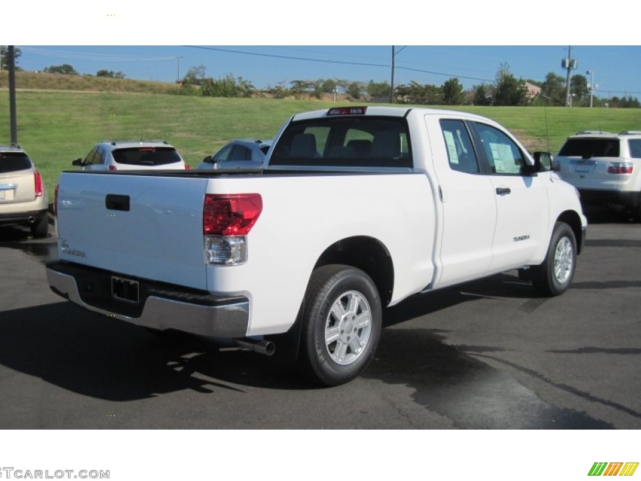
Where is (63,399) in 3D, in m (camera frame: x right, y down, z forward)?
(-1.74, 1.07, 4.75)

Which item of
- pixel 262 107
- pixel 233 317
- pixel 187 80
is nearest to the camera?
pixel 233 317

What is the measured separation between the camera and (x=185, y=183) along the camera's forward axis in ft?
13.9

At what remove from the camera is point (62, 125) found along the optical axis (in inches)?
1678

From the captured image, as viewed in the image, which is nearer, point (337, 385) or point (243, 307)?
point (243, 307)

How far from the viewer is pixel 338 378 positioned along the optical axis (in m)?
4.91

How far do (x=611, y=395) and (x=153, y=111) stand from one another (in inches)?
1864

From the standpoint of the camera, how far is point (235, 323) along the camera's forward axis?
4.14m

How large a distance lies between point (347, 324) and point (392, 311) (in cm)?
237

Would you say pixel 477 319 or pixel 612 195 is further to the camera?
pixel 612 195

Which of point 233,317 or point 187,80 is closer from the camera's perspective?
point 233,317

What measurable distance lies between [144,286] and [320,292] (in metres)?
1.14

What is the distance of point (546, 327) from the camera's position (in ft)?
21.7

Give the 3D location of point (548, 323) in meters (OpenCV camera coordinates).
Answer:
(2.18, 0.80, 6.75)

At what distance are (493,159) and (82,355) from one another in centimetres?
410

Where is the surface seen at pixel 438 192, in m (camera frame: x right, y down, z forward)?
(0.95, -0.39, 5.71)

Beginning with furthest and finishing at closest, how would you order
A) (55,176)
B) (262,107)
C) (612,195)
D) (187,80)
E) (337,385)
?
(187,80) → (262,107) → (55,176) → (612,195) → (337,385)

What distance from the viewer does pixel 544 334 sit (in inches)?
251

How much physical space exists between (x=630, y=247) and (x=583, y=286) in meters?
3.91

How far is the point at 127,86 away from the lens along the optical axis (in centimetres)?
7024

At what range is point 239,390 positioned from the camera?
4.95 m

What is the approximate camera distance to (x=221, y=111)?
48.9 m

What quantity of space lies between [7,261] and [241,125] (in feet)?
110
